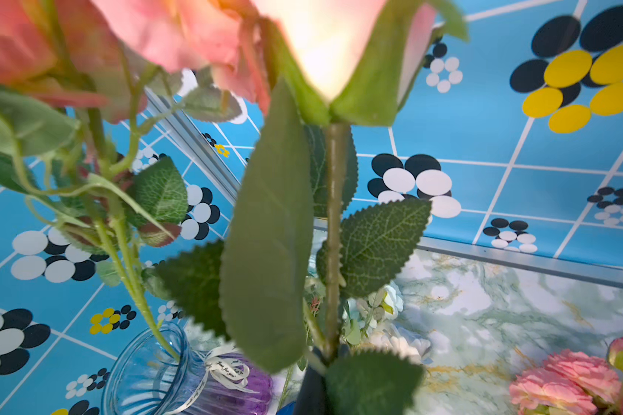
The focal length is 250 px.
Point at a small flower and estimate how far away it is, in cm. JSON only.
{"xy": [586, 369], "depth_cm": 28.1}
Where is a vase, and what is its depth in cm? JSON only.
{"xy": [227, 399], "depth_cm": 34.9}
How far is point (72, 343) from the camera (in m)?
0.450
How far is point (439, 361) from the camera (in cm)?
37.5
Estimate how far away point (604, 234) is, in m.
0.363
